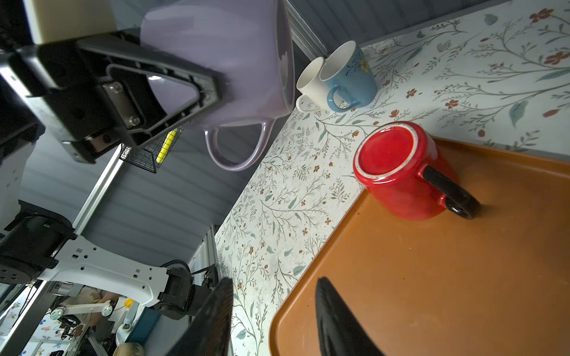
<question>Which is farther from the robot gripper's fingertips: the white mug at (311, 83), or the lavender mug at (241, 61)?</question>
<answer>the white mug</answer>
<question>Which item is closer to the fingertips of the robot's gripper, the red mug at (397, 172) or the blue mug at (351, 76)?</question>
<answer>the red mug</answer>
